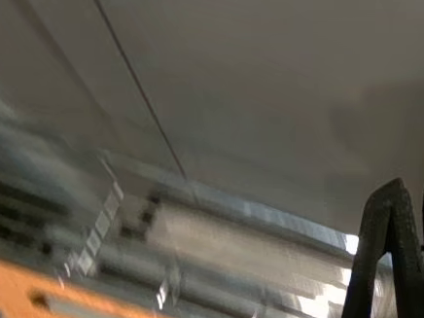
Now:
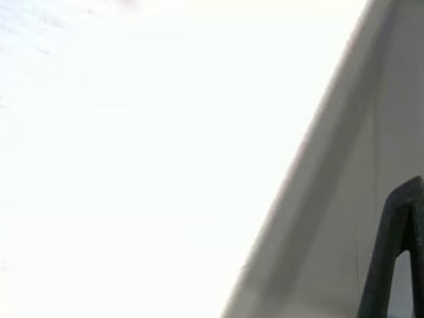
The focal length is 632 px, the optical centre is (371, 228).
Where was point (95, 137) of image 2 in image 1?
out of view
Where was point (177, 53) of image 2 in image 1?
out of view
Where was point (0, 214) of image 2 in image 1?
out of view
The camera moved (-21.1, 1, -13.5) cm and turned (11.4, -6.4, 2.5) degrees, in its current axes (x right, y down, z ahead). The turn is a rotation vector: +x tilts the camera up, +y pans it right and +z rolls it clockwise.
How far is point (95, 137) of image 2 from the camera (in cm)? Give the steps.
In image 1: out of view, so can't triangulate
Depth ≈ 25.8 cm
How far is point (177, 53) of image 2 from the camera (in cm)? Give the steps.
In image 1: out of view, so can't triangulate
Depth ≈ 27.7 cm
